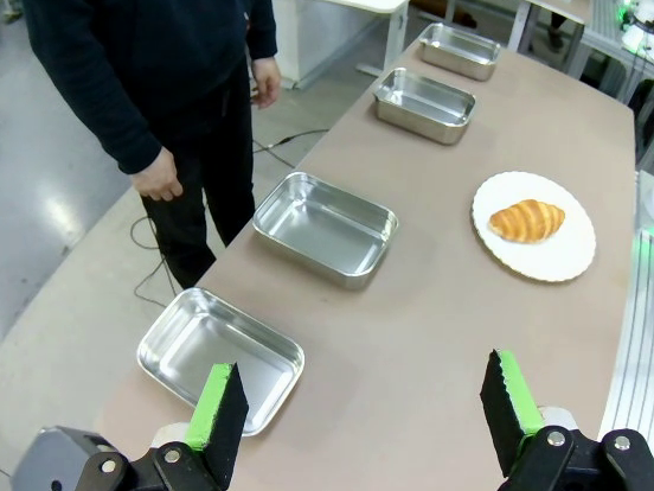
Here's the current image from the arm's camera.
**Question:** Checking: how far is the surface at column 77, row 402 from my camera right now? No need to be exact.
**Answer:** 52 in.

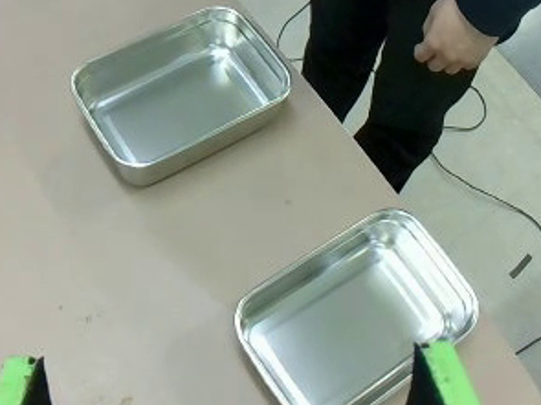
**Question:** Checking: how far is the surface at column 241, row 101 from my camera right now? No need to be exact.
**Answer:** 26 in.

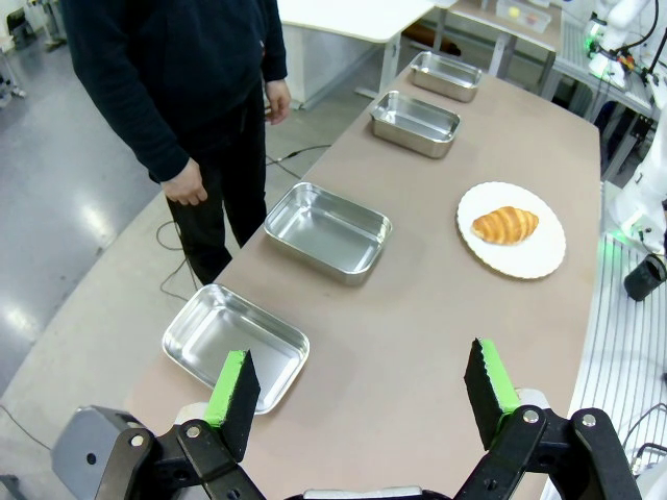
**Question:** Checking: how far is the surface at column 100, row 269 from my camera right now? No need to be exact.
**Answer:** 64 in.

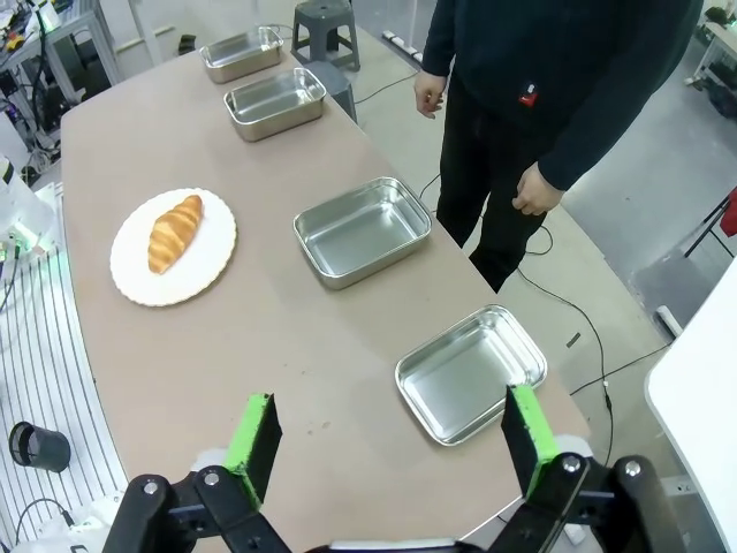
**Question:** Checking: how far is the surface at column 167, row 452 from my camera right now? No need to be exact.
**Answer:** 19 in.

